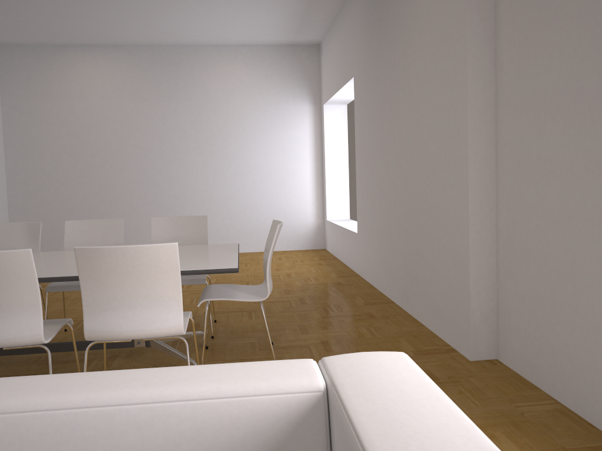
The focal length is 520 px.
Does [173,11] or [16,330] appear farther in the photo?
[173,11]

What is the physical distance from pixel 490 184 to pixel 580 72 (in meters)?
0.99

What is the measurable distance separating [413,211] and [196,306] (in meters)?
2.29

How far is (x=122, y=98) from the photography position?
8.54 meters

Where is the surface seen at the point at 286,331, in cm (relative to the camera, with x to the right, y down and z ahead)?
(-12, 94, 417)

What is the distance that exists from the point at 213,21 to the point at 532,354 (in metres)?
6.24

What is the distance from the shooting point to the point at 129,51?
8.52 meters

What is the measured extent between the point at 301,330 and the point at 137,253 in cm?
205

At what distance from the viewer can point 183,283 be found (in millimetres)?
3987

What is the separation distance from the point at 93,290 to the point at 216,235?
6.39 metres

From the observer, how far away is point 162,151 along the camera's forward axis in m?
8.67

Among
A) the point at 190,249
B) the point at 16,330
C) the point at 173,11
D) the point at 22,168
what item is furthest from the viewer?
the point at 22,168

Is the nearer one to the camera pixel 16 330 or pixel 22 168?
pixel 16 330

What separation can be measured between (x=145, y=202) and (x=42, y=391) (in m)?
8.11

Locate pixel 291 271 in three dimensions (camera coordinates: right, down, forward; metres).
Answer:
(-0.12, 0.75, 6.96)

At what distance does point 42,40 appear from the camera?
808 centimetres

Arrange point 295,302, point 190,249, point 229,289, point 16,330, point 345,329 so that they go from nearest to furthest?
1. point 16,330
2. point 229,289
3. point 190,249
4. point 345,329
5. point 295,302

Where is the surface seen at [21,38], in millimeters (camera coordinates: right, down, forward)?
(-4268, -2692, 7957)

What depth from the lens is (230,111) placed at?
876cm

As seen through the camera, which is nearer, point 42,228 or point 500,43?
point 500,43

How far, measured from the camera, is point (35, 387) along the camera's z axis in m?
0.90

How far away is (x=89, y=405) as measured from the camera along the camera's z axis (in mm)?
857

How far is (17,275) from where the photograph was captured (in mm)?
2413
